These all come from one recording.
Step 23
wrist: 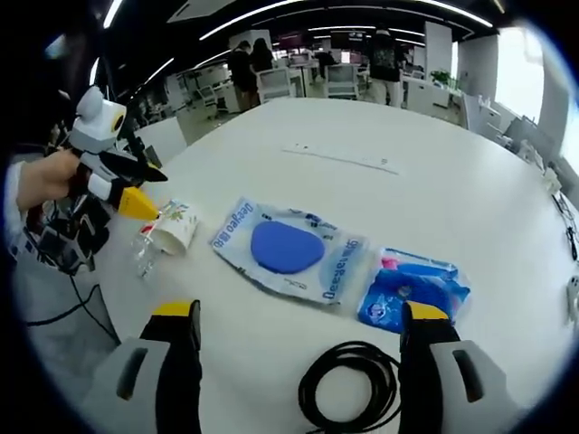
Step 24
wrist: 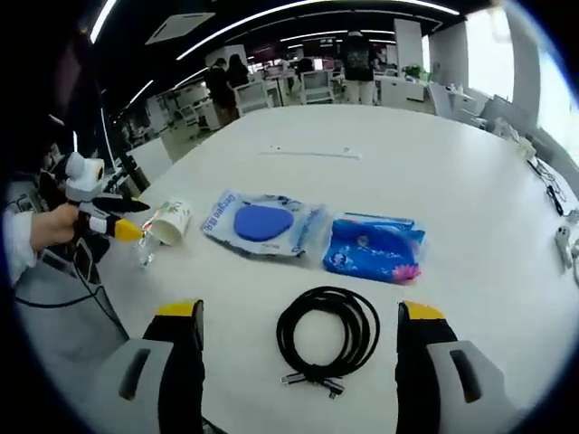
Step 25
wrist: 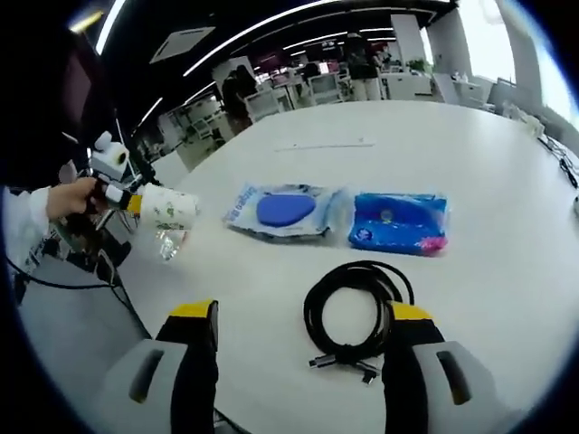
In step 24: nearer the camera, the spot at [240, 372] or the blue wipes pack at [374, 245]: spot at [240, 372]
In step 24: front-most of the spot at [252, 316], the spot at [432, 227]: spot at [252, 316]
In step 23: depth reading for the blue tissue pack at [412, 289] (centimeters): 18.6
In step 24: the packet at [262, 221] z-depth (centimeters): 31.7
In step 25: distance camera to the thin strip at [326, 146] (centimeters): 48.9
